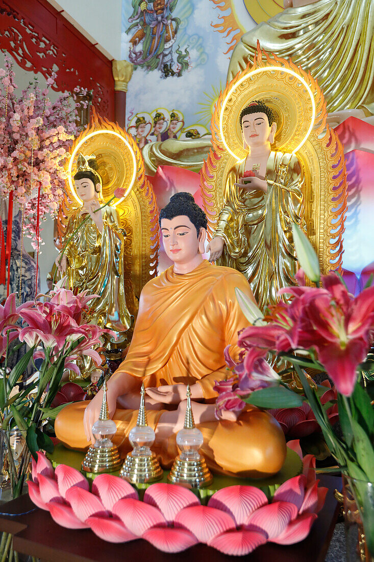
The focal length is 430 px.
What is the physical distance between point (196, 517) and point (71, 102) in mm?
3997

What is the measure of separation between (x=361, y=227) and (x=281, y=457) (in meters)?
2.54

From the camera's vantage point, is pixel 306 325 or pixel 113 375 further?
pixel 113 375

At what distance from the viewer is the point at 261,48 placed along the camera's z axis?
140 inches

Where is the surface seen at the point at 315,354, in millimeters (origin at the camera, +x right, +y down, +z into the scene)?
(217, 124, 722)

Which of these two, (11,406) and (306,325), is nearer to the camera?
(306,325)

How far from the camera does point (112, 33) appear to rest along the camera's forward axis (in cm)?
437

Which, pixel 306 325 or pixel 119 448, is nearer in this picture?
pixel 306 325

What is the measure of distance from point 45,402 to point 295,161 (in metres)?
2.26

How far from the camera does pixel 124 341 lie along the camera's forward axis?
11.0 feet

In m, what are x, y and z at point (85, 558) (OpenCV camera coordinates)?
(-0.22, 0.59, 0.91)

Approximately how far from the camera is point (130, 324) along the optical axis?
11.1 feet

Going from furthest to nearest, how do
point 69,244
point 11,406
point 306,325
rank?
point 69,244 > point 11,406 > point 306,325

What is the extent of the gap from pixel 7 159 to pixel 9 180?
0.13m

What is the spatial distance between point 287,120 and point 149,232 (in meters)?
1.41

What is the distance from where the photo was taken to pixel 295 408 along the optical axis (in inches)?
65.2

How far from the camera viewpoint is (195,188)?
3.98 m

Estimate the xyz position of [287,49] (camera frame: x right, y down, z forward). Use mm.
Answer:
(830, -1921, 3555)

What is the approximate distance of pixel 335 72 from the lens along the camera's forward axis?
3408 mm

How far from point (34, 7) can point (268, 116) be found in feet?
7.50

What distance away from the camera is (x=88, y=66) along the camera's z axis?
13.7 ft

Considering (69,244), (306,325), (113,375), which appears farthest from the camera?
(69,244)

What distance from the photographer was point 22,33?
3.44 meters
